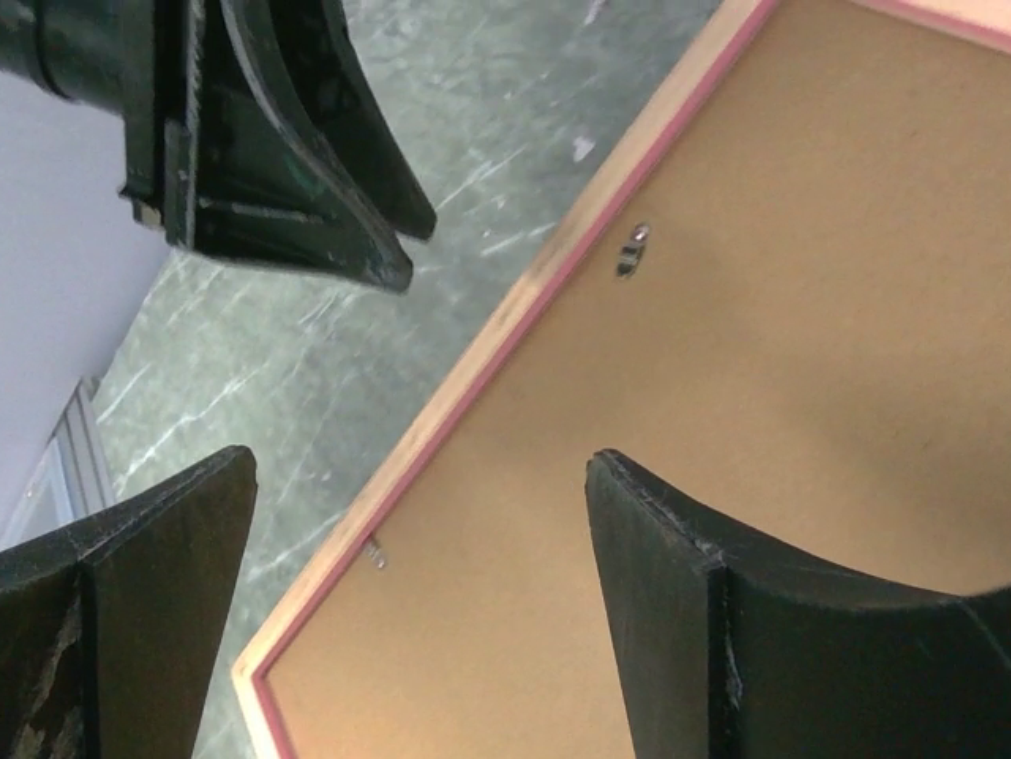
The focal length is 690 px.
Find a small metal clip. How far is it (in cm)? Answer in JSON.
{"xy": [632, 252], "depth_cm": 27.6}
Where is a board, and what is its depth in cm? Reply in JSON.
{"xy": [841, 348], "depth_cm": 21.9}
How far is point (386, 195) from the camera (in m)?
0.270
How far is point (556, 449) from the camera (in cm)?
28.1
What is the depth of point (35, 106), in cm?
49.4
